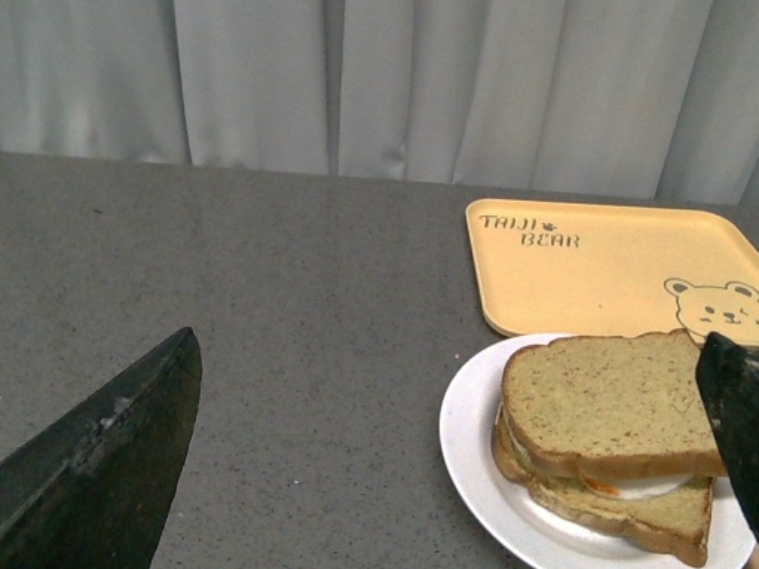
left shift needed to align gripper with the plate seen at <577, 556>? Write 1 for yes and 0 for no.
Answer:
0
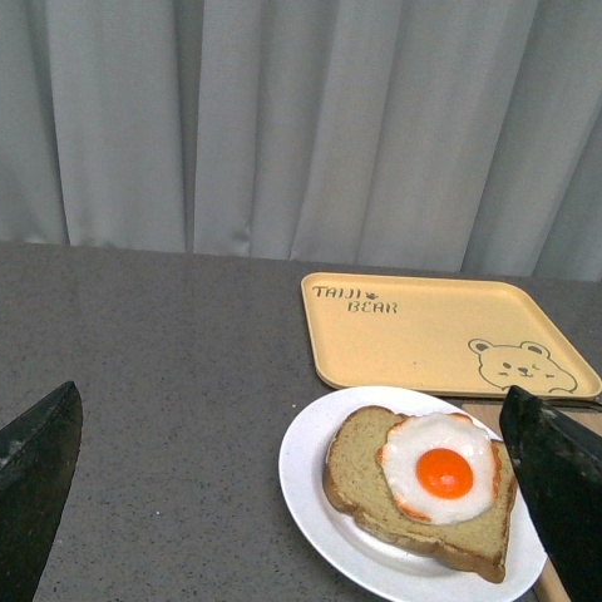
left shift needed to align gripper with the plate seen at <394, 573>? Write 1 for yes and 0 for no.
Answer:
0
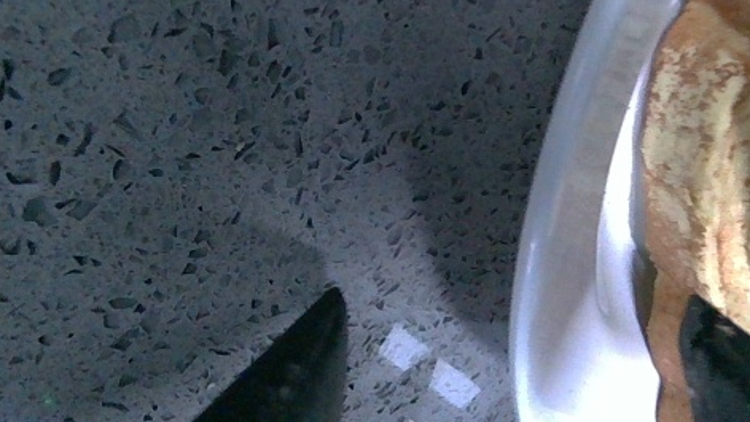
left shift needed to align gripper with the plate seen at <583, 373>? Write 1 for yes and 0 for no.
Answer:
0
